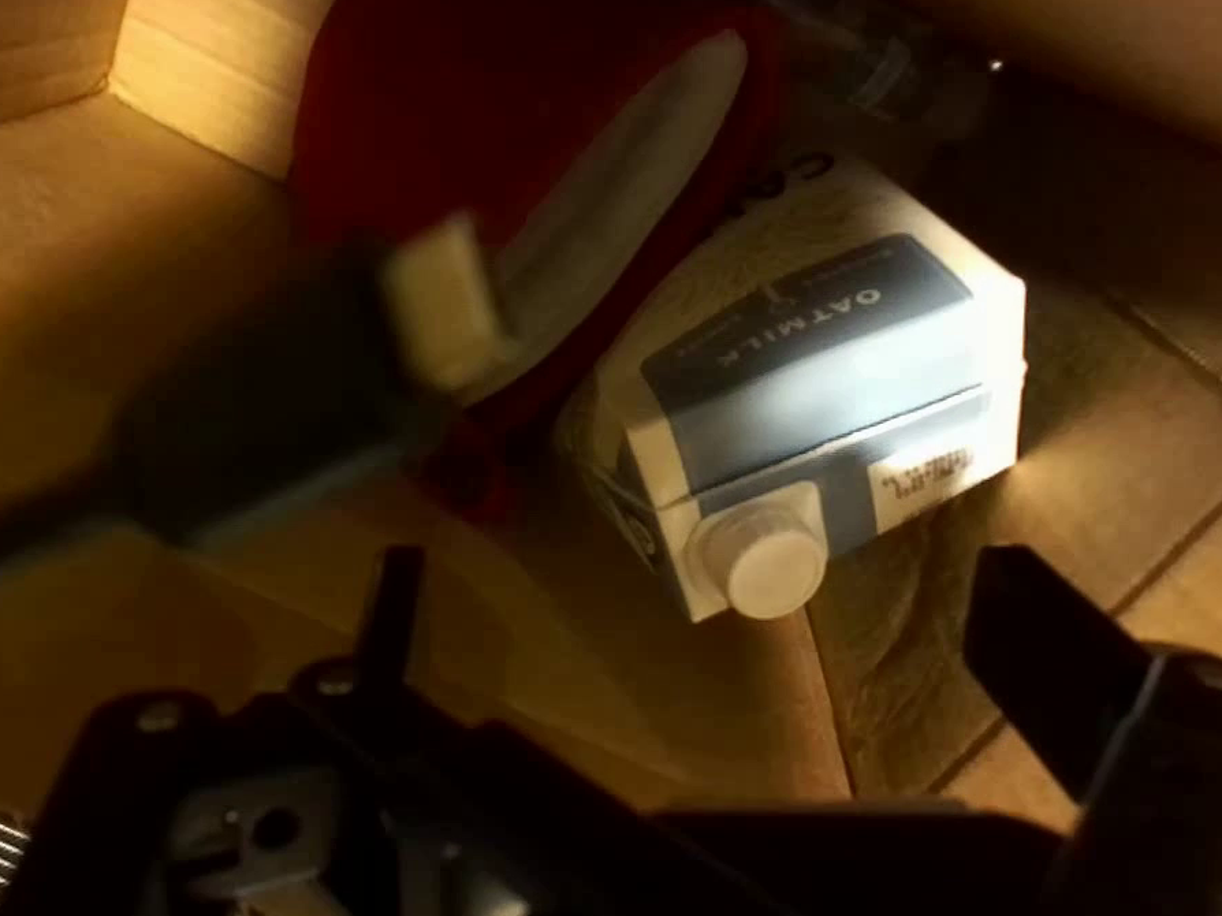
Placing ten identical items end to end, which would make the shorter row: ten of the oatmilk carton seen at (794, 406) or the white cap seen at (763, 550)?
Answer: the white cap
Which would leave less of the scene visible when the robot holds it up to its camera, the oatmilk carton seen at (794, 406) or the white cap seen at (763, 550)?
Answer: the oatmilk carton
